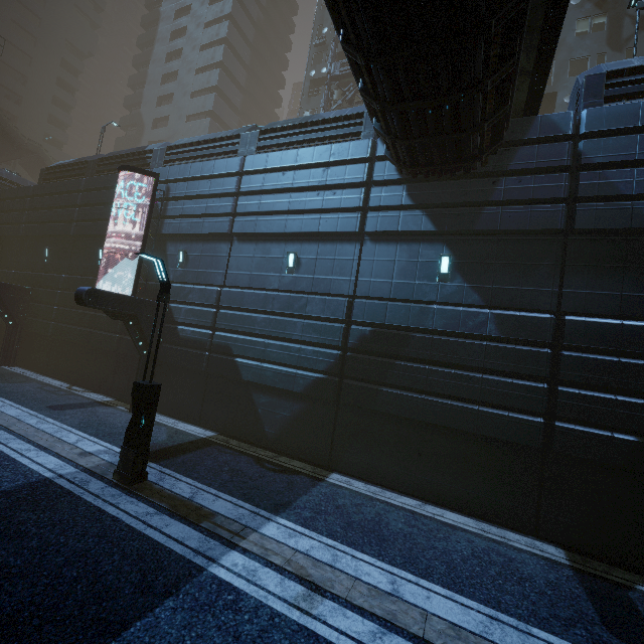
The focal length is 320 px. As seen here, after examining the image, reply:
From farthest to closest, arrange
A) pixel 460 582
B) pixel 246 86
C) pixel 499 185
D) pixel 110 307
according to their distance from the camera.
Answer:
pixel 246 86 → pixel 110 307 → pixel 499 185 → pixel 460 582

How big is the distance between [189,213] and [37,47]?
188 feet

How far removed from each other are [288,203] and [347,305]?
4986 mm

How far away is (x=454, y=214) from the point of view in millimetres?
10203

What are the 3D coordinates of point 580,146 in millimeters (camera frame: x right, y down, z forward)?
(7283, -4955, 9086)

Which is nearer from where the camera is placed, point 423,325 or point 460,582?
point 460,582

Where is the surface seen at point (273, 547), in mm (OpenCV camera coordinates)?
(-968, 4481, 6387)

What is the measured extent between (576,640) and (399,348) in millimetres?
6889

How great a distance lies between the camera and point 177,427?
42.7 feet

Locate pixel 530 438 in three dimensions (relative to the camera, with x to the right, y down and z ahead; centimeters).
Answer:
(559, 311, 862)

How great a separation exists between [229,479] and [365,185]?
35.0ft

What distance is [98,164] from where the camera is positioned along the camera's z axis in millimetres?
19547

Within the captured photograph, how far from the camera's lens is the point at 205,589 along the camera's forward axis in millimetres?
5148

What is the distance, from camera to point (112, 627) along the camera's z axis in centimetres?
428

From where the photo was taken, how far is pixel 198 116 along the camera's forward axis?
37.9 metres

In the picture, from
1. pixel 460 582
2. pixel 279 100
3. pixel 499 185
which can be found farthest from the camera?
pixel 279 100

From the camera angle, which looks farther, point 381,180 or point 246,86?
point 246,86

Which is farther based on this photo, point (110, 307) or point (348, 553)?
point (110, 307)

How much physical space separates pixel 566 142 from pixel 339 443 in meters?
11.4

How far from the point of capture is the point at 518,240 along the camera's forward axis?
376 inches

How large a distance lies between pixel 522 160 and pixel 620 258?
3.82 m

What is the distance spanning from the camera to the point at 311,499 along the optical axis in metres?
8.67

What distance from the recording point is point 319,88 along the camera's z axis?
3078cm
